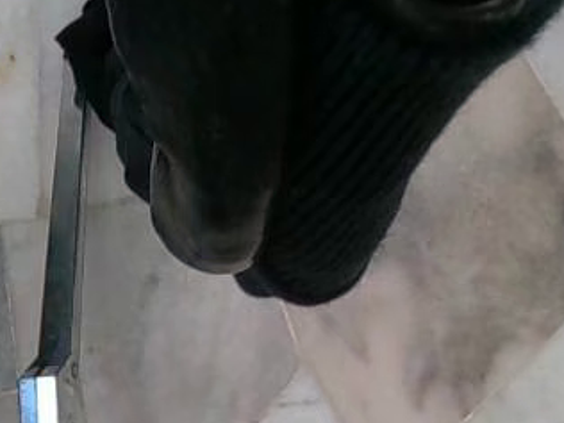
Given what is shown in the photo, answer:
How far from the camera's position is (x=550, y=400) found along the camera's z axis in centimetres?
69.6

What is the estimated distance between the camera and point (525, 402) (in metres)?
0.694

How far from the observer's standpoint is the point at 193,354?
2.146ft

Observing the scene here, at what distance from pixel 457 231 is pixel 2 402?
1.482 ft

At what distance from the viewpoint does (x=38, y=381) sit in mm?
342

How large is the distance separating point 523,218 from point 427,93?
24.91 inches

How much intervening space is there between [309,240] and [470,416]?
667 millimetres

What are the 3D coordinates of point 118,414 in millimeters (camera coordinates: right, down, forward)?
(-154, 192, 656)

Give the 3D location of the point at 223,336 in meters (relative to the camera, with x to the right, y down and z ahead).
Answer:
(-0.053, 0.116, 0.654)

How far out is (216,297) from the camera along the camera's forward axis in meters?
0.649

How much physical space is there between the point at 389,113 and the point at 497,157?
61.6 cm

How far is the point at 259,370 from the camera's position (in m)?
0.662

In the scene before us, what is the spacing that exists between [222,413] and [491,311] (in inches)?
10.76

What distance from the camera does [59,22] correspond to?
0.604 metres

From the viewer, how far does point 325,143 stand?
2.81 inches

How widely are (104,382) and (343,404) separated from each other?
22.8cm

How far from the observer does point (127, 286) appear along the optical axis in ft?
2.100

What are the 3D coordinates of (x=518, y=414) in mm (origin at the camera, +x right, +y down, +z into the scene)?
(235, 201, 695)
